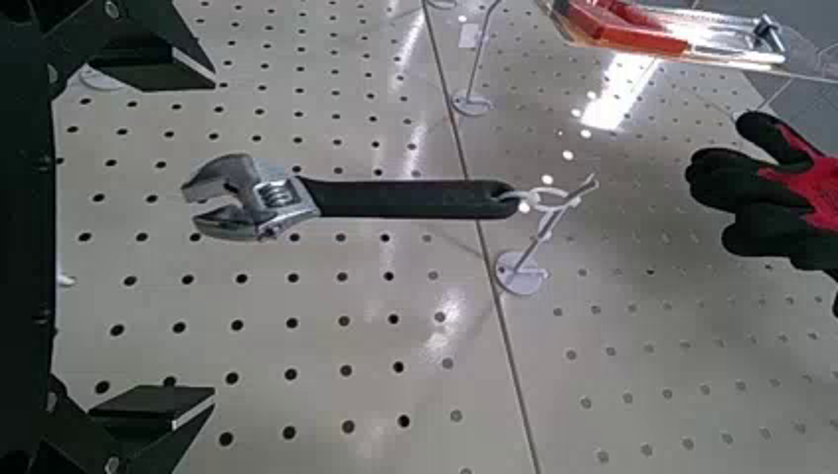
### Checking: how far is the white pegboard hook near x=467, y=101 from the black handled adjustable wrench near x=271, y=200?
around 254 mm

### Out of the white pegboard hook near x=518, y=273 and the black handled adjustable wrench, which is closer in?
the black handled adjustable wrench

